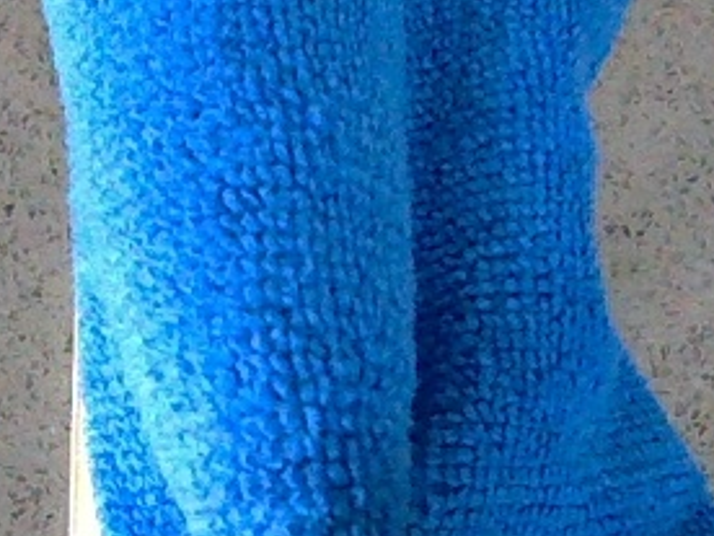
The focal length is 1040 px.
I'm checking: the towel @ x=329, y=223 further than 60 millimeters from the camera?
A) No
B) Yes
B
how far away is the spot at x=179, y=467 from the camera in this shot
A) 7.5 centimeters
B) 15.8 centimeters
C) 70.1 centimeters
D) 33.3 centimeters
A
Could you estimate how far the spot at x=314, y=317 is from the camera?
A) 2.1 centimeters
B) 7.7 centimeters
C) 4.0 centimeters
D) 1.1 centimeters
B
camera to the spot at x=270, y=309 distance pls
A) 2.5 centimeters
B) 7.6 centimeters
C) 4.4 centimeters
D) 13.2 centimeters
B
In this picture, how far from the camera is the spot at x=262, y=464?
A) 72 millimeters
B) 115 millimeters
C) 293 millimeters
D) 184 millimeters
A
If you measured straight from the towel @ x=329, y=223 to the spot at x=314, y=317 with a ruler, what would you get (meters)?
0.008 meters
